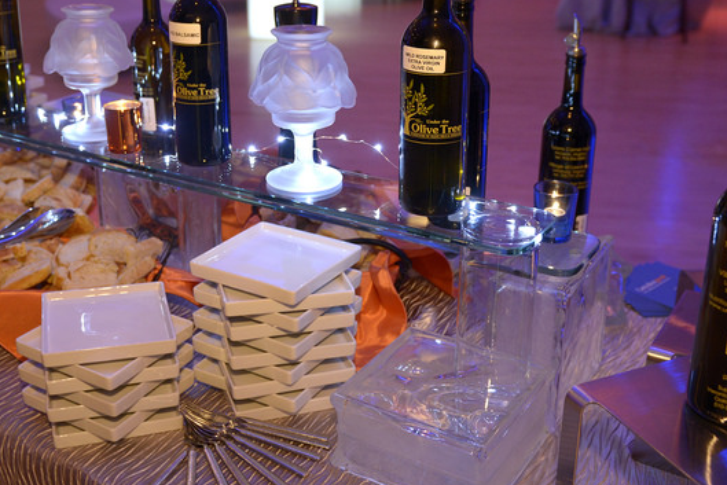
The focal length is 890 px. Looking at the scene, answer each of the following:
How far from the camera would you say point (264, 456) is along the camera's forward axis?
1.17 m

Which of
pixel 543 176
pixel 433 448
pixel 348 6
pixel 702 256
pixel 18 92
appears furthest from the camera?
pixel 348 6

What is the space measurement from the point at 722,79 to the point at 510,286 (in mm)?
4614

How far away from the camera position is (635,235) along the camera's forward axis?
3276 millimetres

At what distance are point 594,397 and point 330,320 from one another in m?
0.39

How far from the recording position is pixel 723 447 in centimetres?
88

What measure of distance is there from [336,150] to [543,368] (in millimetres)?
562

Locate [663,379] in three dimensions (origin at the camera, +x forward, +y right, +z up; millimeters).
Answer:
(987, 310, -141)

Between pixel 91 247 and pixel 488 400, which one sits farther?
pixel 91 247

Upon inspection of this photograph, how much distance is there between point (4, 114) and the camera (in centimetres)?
170

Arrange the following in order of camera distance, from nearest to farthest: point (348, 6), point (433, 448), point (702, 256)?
point (433, 448), point (702, 256), point (348, 6)

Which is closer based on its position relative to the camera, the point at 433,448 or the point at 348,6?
the point at 433,448

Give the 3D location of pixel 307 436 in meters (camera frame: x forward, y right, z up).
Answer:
(1.20, -0.08, -0.25)

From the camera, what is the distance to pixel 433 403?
1127mm

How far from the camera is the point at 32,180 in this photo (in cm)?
171

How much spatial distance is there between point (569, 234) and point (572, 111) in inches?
8.7

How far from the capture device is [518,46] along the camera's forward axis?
5.95 m

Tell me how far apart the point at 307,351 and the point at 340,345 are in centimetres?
5

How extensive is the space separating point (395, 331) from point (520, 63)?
4.37 meters

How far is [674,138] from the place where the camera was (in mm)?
4278

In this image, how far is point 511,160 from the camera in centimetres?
393

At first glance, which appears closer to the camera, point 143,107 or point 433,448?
point 433,448

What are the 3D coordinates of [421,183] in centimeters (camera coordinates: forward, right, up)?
(124, 8, 8)
